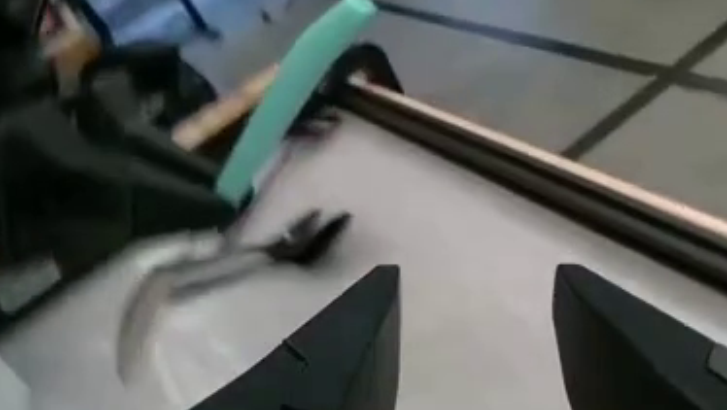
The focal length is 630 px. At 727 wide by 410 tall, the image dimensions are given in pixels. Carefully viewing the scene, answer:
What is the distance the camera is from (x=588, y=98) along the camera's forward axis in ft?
6.495

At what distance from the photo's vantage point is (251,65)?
3.480 m

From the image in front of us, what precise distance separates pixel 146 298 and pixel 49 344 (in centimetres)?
8.7

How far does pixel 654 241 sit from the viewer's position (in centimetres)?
31.9

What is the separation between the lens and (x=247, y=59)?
3.585 metres

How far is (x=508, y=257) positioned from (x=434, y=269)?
48 mm

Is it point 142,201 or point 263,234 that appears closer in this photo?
point 142,201

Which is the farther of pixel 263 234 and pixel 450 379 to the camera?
pixel 263 234

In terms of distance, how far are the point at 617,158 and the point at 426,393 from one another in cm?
155.1

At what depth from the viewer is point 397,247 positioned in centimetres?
42.7

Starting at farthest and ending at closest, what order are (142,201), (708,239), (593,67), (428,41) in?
(428,41), (593,67), (708,239), (142,201)

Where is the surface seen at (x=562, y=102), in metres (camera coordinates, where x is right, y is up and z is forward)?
(0.655, 0.339, 2.029)

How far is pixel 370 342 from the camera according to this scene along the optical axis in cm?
7.6

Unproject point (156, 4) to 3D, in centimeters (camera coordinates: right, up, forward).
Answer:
(-131.8, 128.9, 422.5)

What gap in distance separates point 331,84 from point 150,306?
25.9cm

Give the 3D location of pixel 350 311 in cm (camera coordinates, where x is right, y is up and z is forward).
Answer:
(-0.1, -1.4, 8.5)

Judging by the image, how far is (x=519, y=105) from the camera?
2124mm

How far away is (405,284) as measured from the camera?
1.302ft

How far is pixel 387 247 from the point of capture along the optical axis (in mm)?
432

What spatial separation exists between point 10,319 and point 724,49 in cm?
199.8

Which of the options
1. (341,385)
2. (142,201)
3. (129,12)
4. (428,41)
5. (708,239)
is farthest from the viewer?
(129,12)

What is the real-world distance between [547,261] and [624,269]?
0.046 meters

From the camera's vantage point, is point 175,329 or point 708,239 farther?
point 175,329
